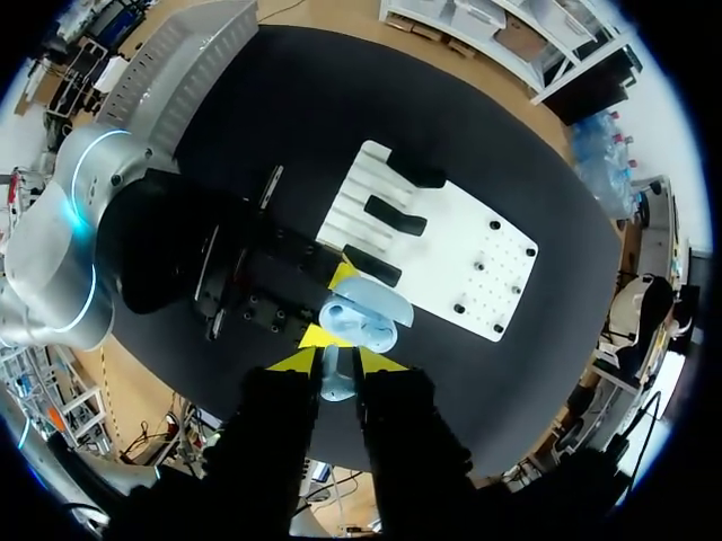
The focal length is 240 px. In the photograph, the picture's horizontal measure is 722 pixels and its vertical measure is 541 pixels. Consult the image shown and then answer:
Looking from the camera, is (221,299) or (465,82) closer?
(221,299)

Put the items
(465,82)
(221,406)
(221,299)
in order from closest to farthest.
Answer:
1. (221,299)
2. (465,82)
3. (221,406)

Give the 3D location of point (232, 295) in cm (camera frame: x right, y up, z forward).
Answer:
(-7.4, -2.1, 14.3)

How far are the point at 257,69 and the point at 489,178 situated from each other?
0.378 meters

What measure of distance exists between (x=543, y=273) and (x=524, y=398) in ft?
0.802

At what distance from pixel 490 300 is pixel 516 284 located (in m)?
0.052

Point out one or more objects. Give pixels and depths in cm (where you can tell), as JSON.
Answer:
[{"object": "earbud", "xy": [335, 378]}, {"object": "case", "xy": [361, 317], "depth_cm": 13.6}]

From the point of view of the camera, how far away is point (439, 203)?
0.269 m

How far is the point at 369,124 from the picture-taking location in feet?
0.875

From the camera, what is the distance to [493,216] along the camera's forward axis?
271 mm

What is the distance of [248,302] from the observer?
0.145 meters

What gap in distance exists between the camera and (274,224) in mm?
138

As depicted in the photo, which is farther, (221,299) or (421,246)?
(421,246)

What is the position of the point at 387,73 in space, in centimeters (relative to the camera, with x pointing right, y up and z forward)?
(5.9, 27.2, 25.9)

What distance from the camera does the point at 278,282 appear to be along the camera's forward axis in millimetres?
147

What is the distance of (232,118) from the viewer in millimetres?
262

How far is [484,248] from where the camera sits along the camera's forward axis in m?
0.275
